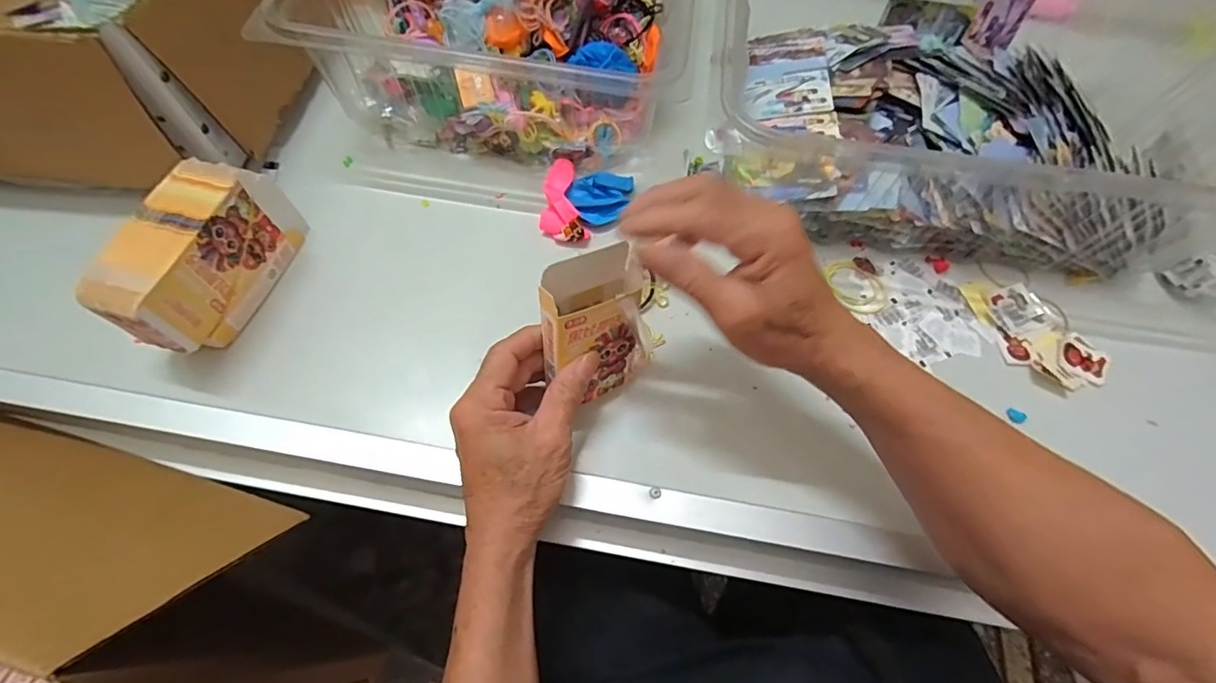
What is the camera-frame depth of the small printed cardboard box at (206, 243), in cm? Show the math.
Opposite edges: (256, 172), (136, 339)
Actual span across the line of sight ≈ 15.6 cm
Span in pixels = sqrt((256 - 136)^2 + (339 - 172)^2) = 206 px
Focal length ≈ 520 px
Depth = focal length * actual span / span in pixels = 520 * 15.6 / 206 = 39.4 cm
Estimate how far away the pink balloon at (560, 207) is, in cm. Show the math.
Opposite edges: (558, 158), (578, 242)
Actual span across the line of sight ≈ 7.9 cm
Span in pixels = sqrt((578 - 558)^2 + (242 - 158)^2) = 86 px
Depth = focal length * actual span / span in pixels = 520 * 7.9 / 86 = 47.8 cm
